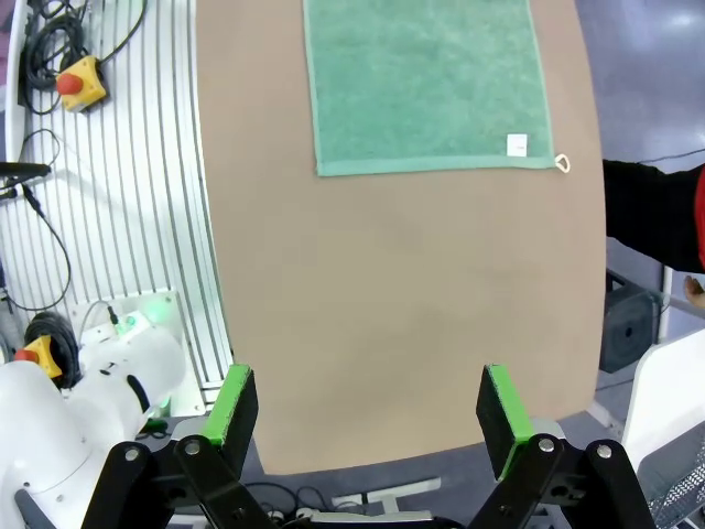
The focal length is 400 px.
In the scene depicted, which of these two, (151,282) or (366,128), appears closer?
(366,128)

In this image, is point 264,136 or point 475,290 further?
point 475,290

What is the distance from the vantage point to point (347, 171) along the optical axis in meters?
0.505

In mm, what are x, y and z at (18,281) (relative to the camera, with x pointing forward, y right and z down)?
(610, -696, 14)

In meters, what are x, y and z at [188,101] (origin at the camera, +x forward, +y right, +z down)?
(0.590, -0.280, -0.293)

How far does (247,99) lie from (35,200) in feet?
1.639

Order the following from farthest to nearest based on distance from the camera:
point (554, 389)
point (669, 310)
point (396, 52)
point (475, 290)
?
point (669, 310) → point (554, 389) → point (475, 290) → point (396, 52)

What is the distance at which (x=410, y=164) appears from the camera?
1.677 feet

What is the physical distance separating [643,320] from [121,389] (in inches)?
60.09

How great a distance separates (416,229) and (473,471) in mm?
1623

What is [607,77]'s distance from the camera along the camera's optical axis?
1.389 meters

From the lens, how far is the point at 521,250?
552 mm

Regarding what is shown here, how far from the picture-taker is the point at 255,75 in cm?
46.8

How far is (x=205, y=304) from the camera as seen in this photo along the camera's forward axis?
2.161ft

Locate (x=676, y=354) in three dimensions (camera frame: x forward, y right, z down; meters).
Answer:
(0.646, 0.698, 0.172)

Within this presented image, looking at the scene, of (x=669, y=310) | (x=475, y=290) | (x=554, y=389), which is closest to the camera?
(x=475, y=290)

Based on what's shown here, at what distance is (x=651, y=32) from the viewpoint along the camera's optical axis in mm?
1354

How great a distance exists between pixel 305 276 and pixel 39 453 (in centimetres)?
39.1

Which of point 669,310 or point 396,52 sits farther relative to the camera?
point 669,310

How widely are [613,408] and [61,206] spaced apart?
94.34 inches

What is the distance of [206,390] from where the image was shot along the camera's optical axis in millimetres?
686

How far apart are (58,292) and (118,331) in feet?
0.608

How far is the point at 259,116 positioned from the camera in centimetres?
48.0
